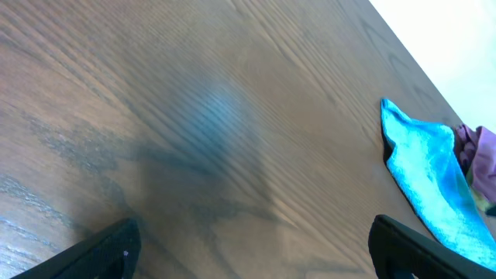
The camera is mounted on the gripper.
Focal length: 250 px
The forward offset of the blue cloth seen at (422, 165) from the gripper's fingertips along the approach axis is 290 millimetres.
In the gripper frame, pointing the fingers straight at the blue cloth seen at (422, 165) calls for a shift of 291 millimetres to the right and 152 millimetres down.
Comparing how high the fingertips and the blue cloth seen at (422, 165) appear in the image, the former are lower.
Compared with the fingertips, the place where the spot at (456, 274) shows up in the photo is lower.
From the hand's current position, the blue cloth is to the right.
